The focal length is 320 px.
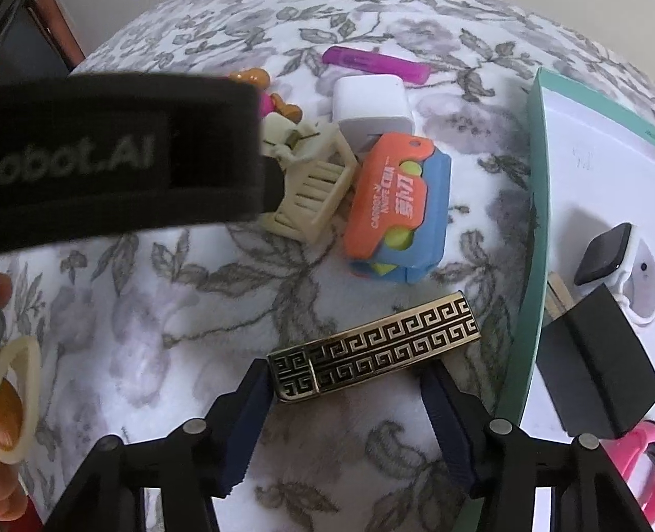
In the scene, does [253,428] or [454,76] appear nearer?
[253,428]

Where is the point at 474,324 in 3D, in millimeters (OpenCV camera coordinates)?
(58, 23, 114)

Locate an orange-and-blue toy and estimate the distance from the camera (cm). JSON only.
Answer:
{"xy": [391, 203], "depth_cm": 12.6}

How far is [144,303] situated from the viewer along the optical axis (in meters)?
0.150

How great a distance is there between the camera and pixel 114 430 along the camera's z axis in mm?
124

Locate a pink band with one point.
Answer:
(649, 458)

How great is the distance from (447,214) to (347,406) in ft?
0.297

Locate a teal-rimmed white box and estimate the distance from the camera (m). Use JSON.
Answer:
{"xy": [537, 227], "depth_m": 0.113}

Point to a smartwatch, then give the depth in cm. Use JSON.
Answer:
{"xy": [606, 254], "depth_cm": 9.5}

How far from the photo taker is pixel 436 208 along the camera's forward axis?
4.96 inches

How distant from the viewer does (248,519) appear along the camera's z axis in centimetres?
10.1

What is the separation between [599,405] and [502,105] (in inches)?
7.38

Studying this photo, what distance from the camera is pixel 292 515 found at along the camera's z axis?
0.331ft

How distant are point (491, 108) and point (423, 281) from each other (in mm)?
134

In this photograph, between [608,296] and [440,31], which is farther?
[440,31]

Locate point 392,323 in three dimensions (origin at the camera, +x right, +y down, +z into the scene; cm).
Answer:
(2.4, 2.2, 11.6)

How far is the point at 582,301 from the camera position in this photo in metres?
0.080

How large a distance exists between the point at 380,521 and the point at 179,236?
0.171 metres

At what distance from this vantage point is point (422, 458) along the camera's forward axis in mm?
104

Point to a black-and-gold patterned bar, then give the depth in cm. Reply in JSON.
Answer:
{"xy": [376, 346], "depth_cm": 11.2}

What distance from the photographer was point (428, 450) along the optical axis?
10.5cm

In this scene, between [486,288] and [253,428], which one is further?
[486,288]

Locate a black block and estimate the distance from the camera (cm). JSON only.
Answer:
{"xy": [597, 366], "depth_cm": 6.9}
